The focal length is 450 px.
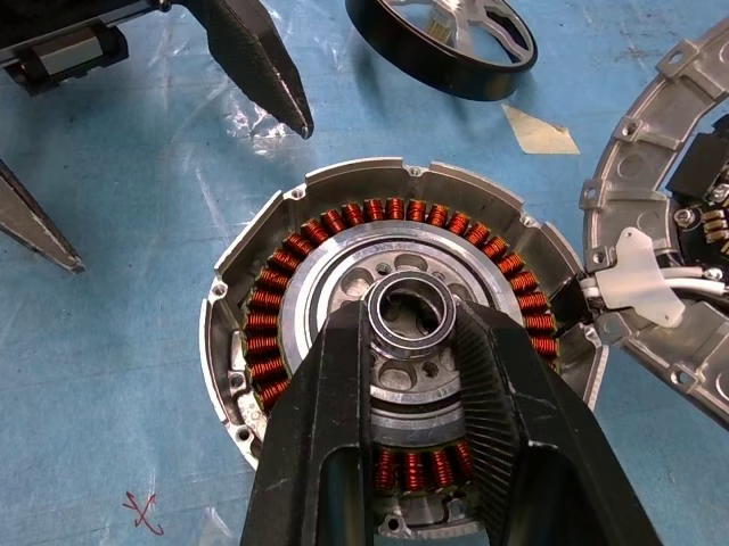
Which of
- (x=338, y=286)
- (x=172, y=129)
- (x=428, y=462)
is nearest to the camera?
(x=428, y=462)

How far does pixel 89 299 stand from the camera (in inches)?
5.51

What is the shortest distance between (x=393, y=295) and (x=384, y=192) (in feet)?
0.122

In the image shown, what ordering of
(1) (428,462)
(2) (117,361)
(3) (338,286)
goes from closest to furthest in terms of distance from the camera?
(1) (428,462) < (3) (338,286) < (2) (117,361)

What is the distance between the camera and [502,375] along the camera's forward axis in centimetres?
7.0

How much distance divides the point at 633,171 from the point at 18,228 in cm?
15.0

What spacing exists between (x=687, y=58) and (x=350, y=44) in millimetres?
146

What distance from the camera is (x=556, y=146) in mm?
185

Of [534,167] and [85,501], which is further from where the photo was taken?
[534,167]

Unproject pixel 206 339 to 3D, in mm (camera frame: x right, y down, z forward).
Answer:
(-34, 14, 98)

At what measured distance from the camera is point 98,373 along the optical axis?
13.0 centimetres

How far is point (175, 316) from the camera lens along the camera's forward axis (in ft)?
0.457

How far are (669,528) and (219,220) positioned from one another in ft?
0.541

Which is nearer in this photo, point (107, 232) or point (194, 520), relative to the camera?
point (194, 520)

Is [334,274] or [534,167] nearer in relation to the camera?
[334,274]

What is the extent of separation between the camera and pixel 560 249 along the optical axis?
0.383ft

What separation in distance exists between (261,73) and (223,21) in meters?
0.018

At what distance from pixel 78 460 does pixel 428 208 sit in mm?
119

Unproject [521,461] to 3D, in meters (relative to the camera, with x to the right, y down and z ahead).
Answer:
(0.022, 0.025, 0.061)

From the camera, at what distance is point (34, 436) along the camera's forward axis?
12.1 centimetres

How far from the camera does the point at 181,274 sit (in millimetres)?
146

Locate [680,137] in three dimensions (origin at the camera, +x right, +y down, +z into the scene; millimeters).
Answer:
(73, -32, 101)

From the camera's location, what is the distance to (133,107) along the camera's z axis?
18.0 cm
